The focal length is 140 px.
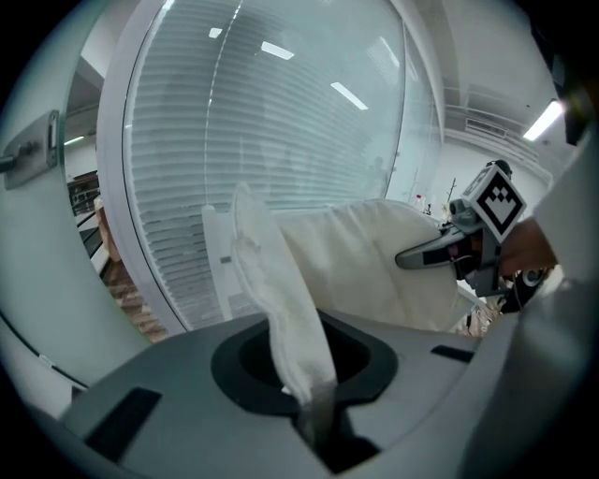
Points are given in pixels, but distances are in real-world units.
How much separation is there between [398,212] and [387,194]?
2.537 feet

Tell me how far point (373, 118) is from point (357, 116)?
0.126 m

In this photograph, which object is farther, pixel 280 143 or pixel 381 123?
pixel 381 123

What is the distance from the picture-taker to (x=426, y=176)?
140.5 centimetres

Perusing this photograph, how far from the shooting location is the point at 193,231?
0.287 m

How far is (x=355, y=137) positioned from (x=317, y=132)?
7.54 inches

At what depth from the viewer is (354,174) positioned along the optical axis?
53.7cm

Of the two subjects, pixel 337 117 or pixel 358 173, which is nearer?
pixel 337 117

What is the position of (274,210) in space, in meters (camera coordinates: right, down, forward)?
(-0.072, -0.083, 0.398)

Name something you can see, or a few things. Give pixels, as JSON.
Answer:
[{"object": "fabric", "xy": [280, 300]}]

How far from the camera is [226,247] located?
0.303 m

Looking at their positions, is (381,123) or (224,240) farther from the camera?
(381,123)

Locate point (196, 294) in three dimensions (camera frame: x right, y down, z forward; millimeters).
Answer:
(-304, 163, 346)

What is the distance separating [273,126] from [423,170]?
1.857 meters

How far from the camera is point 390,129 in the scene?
1.811 feet

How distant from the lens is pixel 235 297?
0.376 metres

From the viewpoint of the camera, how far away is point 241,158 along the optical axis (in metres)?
0.286

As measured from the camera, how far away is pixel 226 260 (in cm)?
31.6
